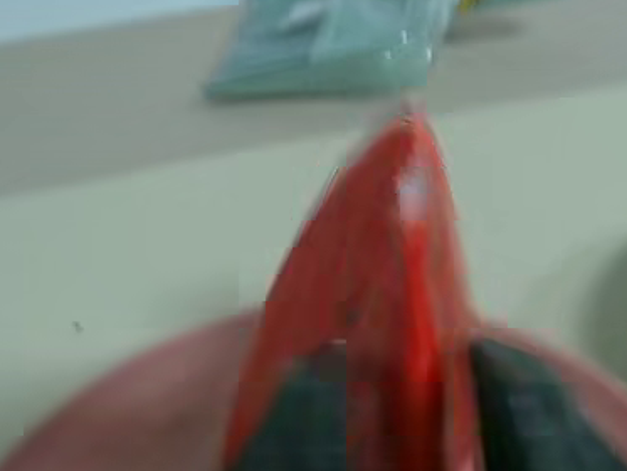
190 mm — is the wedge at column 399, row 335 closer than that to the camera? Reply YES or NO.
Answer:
YES
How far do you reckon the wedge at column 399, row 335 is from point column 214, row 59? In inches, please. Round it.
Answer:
That's roughly 15 in.
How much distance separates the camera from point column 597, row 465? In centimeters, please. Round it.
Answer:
7 cm from the camera.
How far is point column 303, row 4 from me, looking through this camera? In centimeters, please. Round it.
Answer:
Roughly 47 cm from the viewpoint.
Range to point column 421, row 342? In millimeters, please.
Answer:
The camera is 87 mm from point column 421, row 342.
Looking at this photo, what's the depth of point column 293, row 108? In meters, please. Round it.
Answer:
Point column 293, row 108 sits about 0.38 m away.
